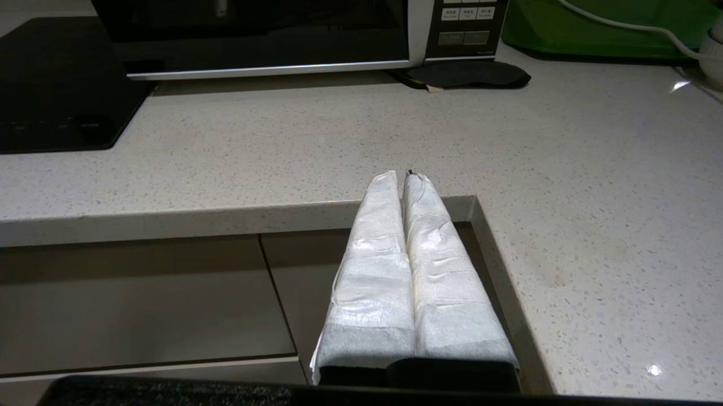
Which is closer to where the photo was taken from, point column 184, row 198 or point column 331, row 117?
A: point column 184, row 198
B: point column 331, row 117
A
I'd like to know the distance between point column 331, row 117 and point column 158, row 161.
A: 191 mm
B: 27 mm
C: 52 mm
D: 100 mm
A
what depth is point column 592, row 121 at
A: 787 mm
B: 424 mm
B
